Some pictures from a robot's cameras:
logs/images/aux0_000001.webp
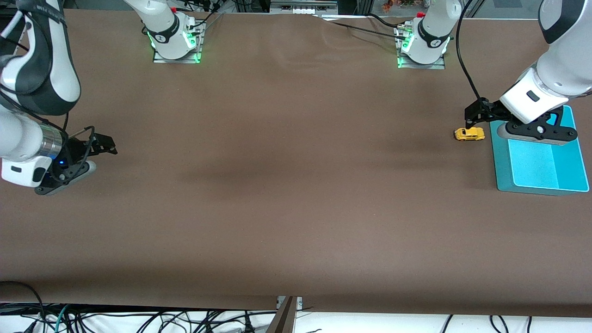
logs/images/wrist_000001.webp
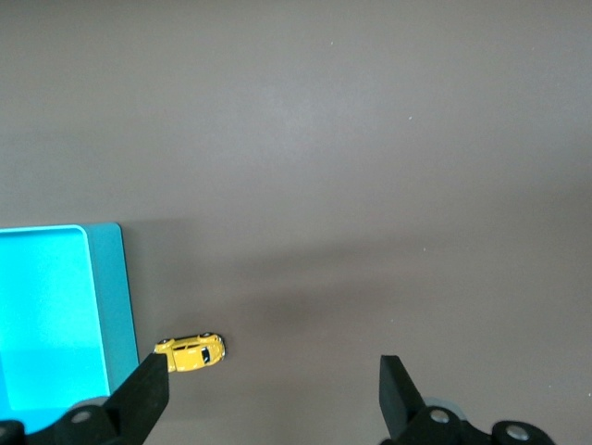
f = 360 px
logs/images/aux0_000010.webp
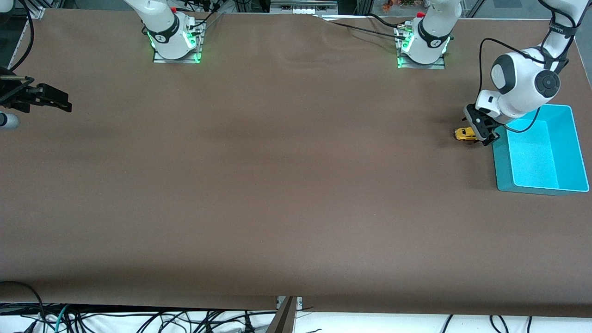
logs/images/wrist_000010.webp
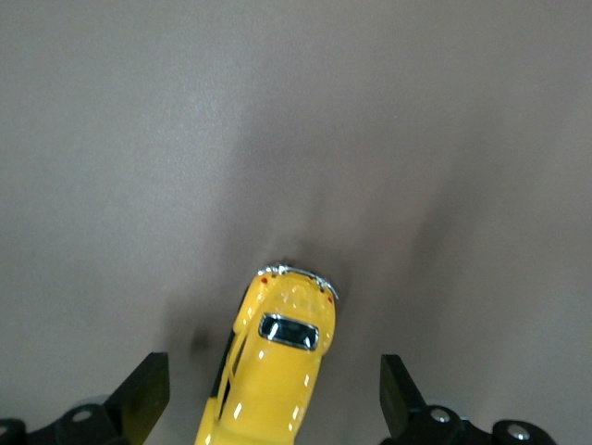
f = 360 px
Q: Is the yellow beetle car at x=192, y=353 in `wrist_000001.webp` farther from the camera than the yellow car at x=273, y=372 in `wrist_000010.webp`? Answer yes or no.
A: Yes
